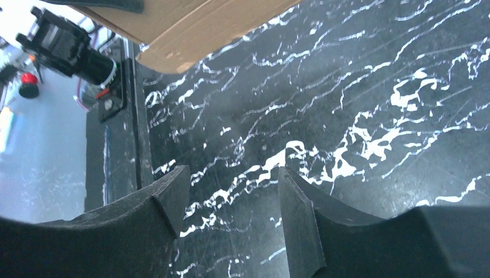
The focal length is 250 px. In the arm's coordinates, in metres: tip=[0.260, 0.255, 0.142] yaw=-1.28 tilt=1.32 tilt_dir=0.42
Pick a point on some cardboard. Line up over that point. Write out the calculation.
Cardboard: at (186, 28)
Spot straight below the gripper: (294, 203)
Error right in the picture ~ -0.066 m
Error up in the picture ~ 0.165 m
Picture right, in the arm's axes = (cos(yaw), sin(yaw)) = (cos(-1.28), sin(-1.28)) = (0.287, -0.958)
Picture up, in the arm's axes = (-sin(yaw), cos(yaw)) = (0.958, 0.287)
Move = error right * picture right + error up * picture up = -0.066 * (0.287, -0.958) + 0.165 * (0.958, 0.287) = (0.139, 0.111) m
Goal = tip + move = (0.260, 0.255) + (0.139, 0.111) = (0.399, 0.366) m
Distance to move = sqrt(0.139**2 + 0.111**2) = 0.178 m
Already lined up (within 0.02 m)? 0.178 >= 0.02, so no
